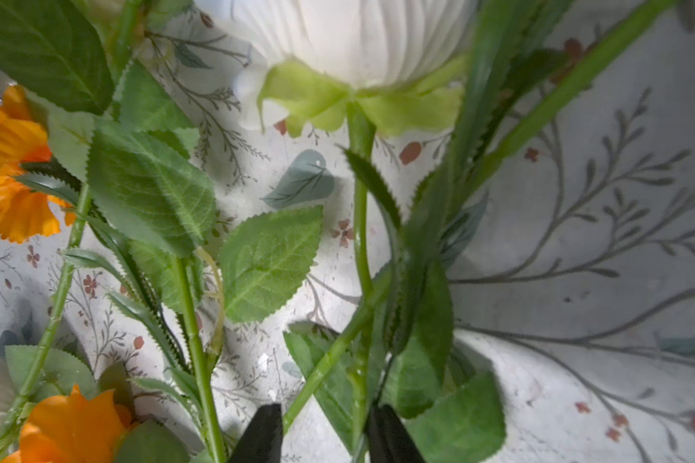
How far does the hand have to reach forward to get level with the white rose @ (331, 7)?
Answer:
Estimated 0.9 in.
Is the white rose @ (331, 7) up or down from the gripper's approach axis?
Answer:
Go up.
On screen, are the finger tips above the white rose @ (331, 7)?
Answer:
No.
